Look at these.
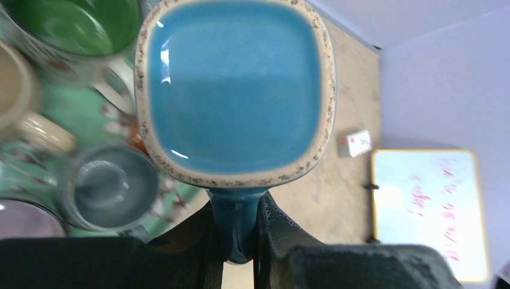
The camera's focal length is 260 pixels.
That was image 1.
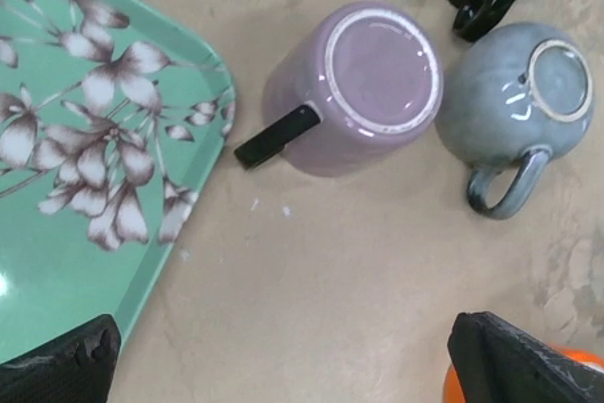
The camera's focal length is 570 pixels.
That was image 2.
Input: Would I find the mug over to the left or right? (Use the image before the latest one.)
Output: left
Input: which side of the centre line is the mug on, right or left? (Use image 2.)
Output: right
